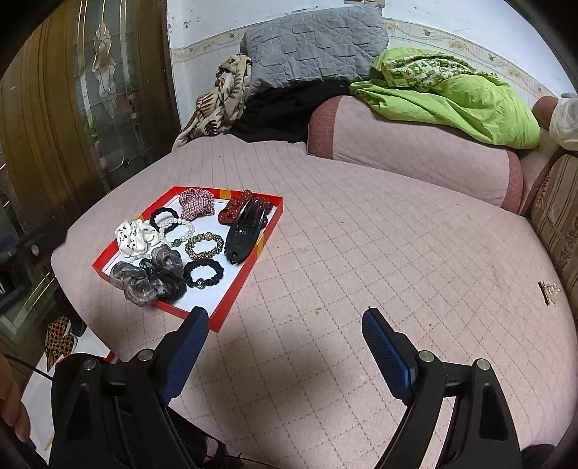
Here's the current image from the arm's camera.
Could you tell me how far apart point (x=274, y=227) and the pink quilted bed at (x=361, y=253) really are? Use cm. About 15.0 cm apart.
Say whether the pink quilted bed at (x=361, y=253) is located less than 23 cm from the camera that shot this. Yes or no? no
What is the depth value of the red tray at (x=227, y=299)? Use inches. The depth is 9.6 in.
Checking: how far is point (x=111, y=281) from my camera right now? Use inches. It's about 8.4 in away.
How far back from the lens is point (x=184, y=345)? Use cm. Roughly 7.8 cm from the viewpoint.
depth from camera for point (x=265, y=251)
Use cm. It's about 33.5 cm away.
